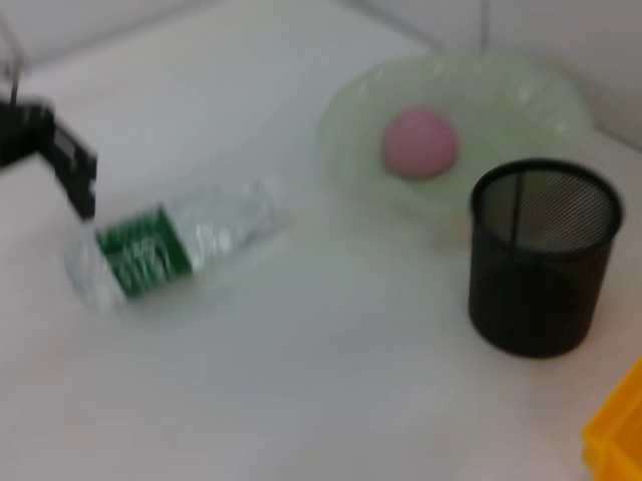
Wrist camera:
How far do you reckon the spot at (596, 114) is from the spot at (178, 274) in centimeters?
38.6 cm
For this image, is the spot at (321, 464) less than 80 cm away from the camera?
Yes
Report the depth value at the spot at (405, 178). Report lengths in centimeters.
50.6 cm
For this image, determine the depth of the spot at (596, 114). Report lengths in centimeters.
54.3 cm
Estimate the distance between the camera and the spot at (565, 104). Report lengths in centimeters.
51.0 cm
